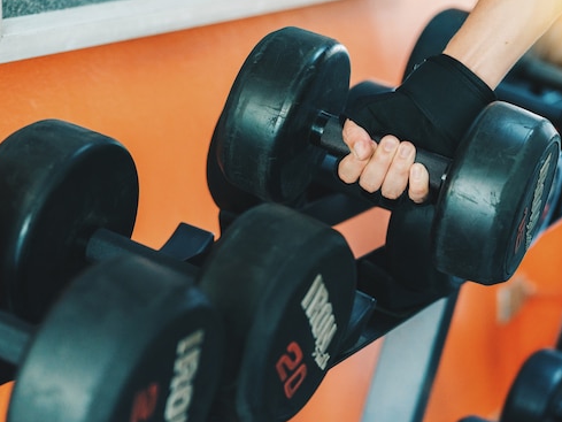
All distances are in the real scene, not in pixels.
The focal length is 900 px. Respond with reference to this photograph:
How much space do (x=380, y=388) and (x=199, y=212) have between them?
14.5 inches

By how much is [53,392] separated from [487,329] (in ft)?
5.22

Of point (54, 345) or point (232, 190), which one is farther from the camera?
point (232, 190)

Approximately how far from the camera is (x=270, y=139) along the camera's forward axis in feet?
2.73

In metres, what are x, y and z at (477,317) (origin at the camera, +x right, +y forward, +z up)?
(0.43, 1.96, -0.23)

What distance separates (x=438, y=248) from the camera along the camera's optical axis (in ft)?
2.55

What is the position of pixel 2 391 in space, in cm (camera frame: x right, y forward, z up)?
(-34, 112, -22)

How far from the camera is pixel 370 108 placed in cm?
89

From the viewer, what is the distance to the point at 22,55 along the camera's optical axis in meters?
0.96

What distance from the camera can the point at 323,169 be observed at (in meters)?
1.03

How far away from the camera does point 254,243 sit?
65cm

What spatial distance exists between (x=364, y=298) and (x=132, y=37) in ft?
1.54

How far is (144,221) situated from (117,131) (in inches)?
5.2

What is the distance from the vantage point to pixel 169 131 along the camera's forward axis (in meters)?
1.26

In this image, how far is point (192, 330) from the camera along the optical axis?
577mm

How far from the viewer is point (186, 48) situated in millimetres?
1261

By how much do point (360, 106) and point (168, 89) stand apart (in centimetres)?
42

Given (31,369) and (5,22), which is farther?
(5,22)

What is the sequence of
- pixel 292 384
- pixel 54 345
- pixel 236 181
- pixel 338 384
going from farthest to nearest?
1. pixel 338 384
2. pixel 236 181
3. pixel 292 384
4. pixel 54 345

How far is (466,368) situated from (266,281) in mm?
1417

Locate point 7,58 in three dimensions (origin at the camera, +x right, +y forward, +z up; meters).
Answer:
(-0.28, 0.94, 0.16)

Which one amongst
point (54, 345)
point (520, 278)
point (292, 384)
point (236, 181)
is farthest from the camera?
point (520, 278)
